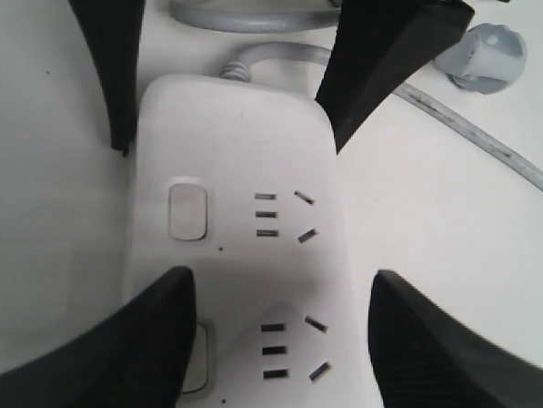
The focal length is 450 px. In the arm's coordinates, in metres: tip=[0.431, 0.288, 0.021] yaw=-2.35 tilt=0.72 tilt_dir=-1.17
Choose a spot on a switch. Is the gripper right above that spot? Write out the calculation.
Switch: pixel (187, 196)
Going straight down, the gripper lands at: (259, 327)
Gap right in the image ~ -0.025 m
Gap up in the image ~ 0.040 m
Image right, in the arm's axes = (cos(yaw), sin(yaw)) = (cos(-2.35), sin(-2.35)) = (-0.703, -0.711)
Image up, in the arm's axes = (-sin(yaw), cos(yaw)) = (0.711, -0.703)
Move = gap right * image right + gap up * image up = -0.025 * (-0.703, -0.711) + 0.040 * (0.711, -0.703) = (0.046, -0.010) m
Target = tip + move = (0.431, 0.288) + (0.046, -0.010) = (0.477, 0.278) m
Distance to move = sqrt(0.046**2 + (-0.010)**2) = 0.047 m
Lined up (within 0.02 m)? 0.047 >= 0.02, so no
